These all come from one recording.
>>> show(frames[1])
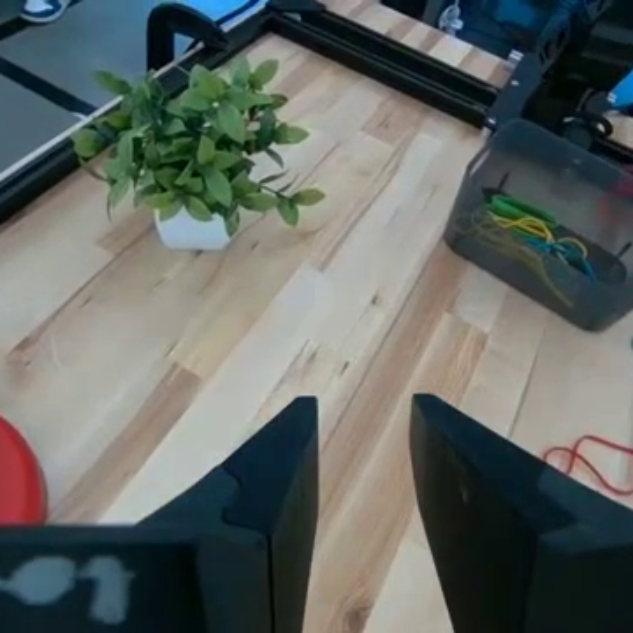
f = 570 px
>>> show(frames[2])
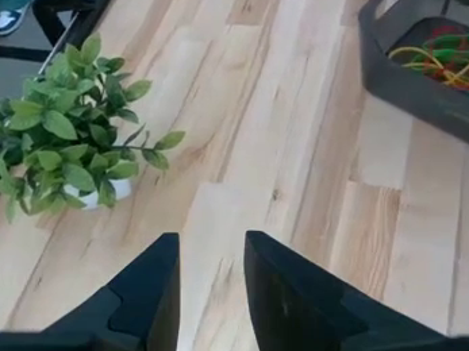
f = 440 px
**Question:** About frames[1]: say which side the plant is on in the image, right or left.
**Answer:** left

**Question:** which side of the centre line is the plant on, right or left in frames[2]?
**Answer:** left

